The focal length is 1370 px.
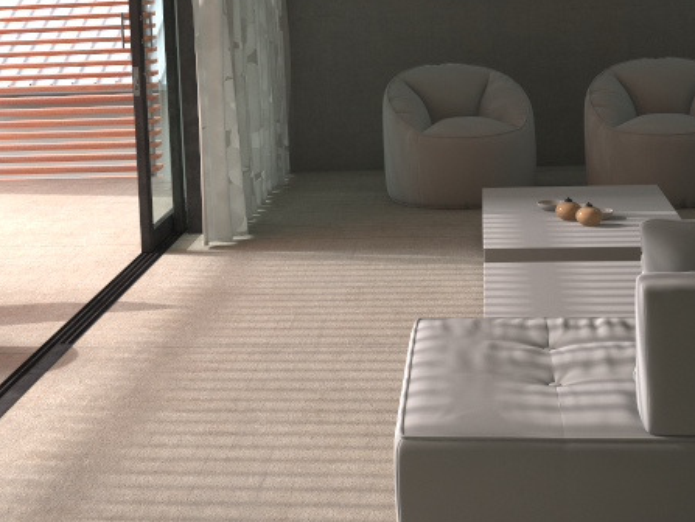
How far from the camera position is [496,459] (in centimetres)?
348

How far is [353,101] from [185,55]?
87.4 inches

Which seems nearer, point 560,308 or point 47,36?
point 560,308

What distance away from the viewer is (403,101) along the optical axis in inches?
328

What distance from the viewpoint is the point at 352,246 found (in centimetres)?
730

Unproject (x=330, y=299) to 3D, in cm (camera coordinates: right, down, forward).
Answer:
(-8, 16, 627)

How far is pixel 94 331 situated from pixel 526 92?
4.44m

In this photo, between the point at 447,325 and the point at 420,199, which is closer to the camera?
the point at 447,325

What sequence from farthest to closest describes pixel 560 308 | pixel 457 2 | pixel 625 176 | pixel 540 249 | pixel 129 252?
pixel 457 2 > pixel 625 176 > pixel 129 252 > pixel 540 249 > pixel 560 308

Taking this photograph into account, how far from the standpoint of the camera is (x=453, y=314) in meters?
5.95

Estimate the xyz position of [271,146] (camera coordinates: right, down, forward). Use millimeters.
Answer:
(-489, -729, 8863)

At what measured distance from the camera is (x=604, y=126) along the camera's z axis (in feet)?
26.4

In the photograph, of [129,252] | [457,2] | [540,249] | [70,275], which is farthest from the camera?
[457,2]

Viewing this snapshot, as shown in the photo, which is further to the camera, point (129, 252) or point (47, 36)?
point (47, 36)

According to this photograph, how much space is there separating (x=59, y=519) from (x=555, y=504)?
1.42m

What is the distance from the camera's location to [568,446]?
136 inches

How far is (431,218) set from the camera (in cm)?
793

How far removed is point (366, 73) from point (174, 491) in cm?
567

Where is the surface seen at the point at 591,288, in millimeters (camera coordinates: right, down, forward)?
(912, 93, 5304)

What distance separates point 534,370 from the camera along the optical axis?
391 cm

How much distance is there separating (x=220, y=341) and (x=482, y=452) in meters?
2.37

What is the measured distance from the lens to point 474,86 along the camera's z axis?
8.61 metres

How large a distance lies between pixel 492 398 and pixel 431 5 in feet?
19.7
